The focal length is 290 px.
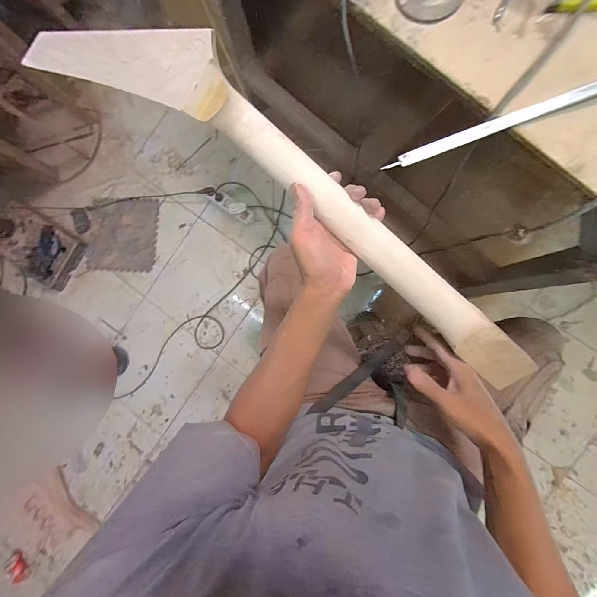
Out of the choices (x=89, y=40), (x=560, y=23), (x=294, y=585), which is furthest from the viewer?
(x=560, y=23)

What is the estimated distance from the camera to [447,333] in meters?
0.381

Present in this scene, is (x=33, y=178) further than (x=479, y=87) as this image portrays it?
Yes

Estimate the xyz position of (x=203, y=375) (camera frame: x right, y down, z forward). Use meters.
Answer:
(-0.376, 0.304, 1.132)

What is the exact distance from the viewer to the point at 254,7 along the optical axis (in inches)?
37.78

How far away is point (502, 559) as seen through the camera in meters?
0.249

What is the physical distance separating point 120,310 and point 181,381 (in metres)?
0.396

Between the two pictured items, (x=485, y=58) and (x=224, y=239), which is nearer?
(x=485, y=58)

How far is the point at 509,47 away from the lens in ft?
1.200

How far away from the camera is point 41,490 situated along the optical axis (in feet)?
3.742

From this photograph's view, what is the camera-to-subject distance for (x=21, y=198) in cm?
116.9

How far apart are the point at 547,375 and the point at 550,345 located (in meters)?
0.066

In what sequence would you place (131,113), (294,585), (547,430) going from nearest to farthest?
(294,585)
(547,430)
(131,113)

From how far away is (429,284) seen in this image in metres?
0.363

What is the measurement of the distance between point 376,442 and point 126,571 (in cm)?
28.6

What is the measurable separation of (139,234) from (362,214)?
1119 mm

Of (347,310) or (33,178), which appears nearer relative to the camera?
(347,310)

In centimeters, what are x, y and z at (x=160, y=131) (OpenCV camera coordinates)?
(-55.4, -67.4, 114.1)

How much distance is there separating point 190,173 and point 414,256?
1116 mm

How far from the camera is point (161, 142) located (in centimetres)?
116.2

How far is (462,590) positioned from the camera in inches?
7.64

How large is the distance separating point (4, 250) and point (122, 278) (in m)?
0.517

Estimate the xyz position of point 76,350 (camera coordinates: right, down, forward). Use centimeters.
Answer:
(-93.5, 21.8, 120.0)
